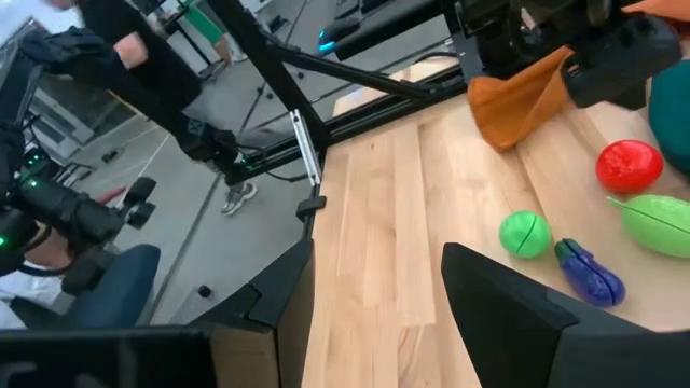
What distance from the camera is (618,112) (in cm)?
43.8

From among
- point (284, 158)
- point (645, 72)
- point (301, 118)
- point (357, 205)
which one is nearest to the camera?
point (645, 72)

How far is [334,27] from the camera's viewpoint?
948 millimetres

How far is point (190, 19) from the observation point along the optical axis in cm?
489.3

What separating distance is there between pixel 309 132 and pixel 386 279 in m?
0.378

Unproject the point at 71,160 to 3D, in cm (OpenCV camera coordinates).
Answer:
(-417.2, -57.6, 535.5)

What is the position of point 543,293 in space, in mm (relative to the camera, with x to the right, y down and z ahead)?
(42, 20, 72)

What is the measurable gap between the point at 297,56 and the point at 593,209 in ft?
1.655

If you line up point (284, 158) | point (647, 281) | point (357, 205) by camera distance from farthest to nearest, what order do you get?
1. point (284, 158)
2. point (357, 205)
3. point (647, 281)

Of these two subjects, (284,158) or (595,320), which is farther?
(284,158)

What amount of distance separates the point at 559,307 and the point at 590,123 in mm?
489

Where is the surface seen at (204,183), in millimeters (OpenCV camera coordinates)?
(-1211, -119, 3083)

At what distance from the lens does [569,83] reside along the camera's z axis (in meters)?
0.229

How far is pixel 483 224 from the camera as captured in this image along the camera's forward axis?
0.435m

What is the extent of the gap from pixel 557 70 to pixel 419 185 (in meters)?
0.243

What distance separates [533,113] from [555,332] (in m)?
0.478

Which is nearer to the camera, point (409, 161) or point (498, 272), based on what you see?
point (498, 272)

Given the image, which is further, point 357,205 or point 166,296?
point 166,296

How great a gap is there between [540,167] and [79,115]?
656.2 cm

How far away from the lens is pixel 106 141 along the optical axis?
547.5cm

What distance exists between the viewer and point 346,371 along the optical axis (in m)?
0.402

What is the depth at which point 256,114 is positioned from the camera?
11.595ft

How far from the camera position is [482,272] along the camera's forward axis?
84 millimetres
